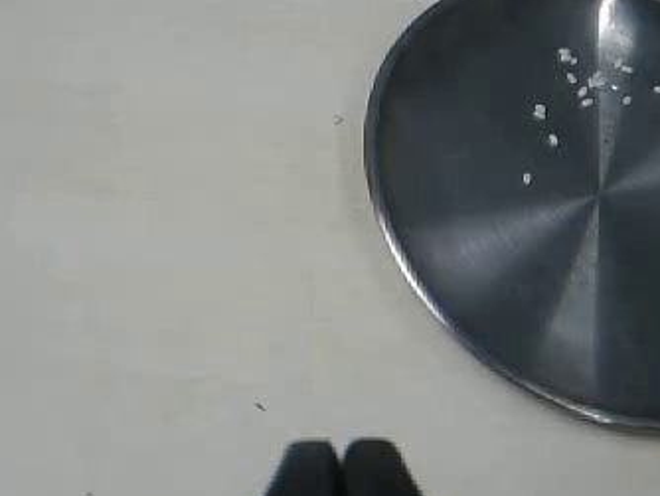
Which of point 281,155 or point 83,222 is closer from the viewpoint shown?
point 83,222

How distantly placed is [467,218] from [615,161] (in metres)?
0.075

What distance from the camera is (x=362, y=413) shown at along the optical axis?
0.327 metres

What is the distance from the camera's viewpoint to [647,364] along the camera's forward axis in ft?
1.160

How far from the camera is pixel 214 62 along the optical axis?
0.376m

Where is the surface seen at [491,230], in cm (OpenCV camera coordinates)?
(6.1, -0.7, 36.6)

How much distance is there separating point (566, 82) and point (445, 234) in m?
0.098

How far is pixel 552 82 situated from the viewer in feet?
1.330

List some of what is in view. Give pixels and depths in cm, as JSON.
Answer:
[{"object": "flat steel plate", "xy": [609, 204], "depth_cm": 38.5}]

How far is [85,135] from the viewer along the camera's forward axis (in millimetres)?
349

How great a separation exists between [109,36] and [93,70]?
17 mm

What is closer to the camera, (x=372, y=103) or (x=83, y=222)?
(x=83, y=222)

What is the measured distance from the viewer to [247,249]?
0.344 metres

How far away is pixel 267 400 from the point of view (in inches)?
12.64

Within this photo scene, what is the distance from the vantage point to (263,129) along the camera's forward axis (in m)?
0.368

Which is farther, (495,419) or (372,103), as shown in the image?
(372,103)

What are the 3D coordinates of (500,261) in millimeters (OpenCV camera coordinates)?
(63, 5, 360)

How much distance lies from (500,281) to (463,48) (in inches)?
3.98
